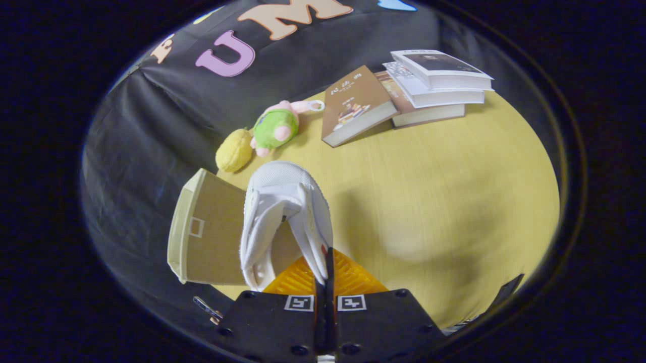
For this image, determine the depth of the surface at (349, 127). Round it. 30 centimeters
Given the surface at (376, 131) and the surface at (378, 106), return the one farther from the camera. The surface at (376, 131)
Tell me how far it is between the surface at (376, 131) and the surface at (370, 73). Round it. 19 centimeters
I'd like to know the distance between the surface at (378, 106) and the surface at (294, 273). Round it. 29 centimeters
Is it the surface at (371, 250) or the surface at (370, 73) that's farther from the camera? The surface at (370, 73)
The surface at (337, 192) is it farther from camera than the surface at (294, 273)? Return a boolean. True
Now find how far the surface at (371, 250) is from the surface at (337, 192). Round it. 13 centimeters
